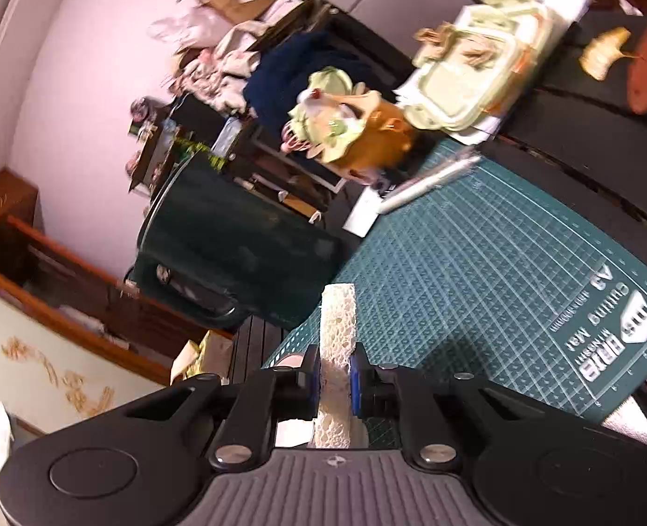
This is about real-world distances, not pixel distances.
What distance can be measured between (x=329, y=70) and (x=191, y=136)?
1133 millimetres

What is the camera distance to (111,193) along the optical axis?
2275mm

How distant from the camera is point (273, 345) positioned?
0.49 m

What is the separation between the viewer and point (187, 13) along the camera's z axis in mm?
1342

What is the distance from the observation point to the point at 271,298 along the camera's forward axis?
1.380 feet

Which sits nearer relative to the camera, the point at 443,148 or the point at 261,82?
the point at 443,148

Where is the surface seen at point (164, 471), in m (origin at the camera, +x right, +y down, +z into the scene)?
(-0.028, 0.035, 0.047)

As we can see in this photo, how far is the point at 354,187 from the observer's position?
1.690 ft

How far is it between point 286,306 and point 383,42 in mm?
1571

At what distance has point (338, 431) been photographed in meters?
0.12

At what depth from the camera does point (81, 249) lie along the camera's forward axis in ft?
8.25

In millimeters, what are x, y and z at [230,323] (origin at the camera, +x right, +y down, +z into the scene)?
(-133, 87, 481)

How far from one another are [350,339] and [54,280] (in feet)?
10.78

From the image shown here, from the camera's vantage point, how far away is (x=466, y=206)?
0.841ft

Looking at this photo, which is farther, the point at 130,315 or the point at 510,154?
the point at 130,315

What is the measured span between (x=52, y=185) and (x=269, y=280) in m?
2.91

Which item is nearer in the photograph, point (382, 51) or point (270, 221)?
point (270, 221)

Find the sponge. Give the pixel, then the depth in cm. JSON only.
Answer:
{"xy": [336, 342], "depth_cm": 12.5}
